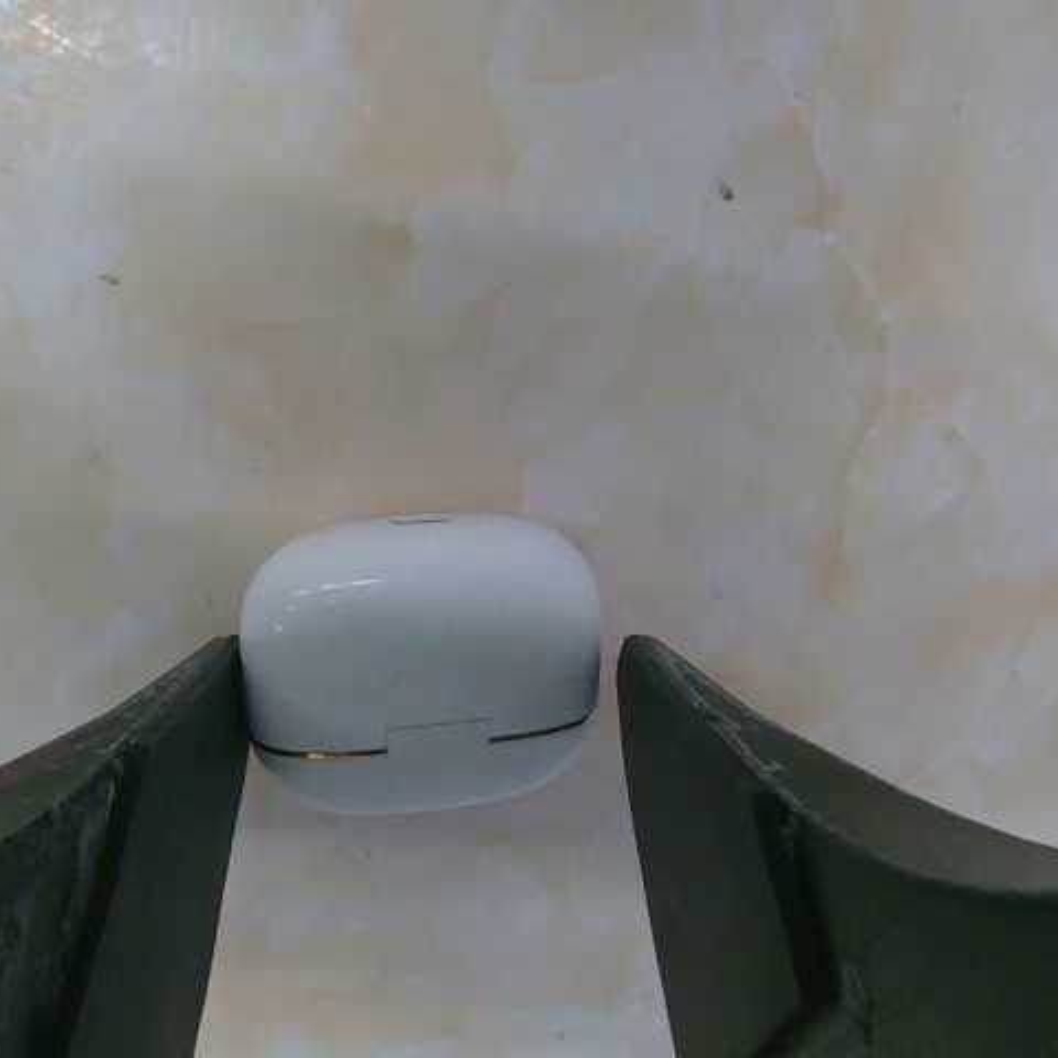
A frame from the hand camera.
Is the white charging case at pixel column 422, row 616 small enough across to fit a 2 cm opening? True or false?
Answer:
false
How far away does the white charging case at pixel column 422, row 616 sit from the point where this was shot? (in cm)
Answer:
13.7 cm
